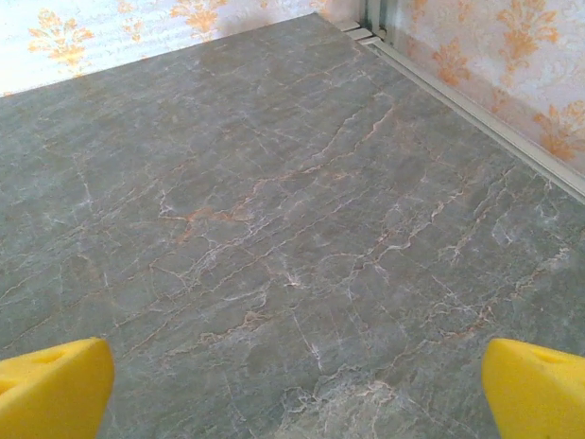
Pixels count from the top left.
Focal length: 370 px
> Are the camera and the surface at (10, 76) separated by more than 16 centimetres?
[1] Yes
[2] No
1
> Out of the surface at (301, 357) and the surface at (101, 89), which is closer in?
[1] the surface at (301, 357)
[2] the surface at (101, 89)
1
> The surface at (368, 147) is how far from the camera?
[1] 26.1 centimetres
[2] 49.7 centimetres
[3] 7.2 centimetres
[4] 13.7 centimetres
1
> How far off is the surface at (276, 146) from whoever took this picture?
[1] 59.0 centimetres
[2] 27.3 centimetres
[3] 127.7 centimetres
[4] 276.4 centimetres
2
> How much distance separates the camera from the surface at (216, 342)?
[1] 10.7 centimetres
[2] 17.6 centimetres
2
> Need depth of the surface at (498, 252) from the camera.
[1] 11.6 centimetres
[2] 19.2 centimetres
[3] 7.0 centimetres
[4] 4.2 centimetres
2
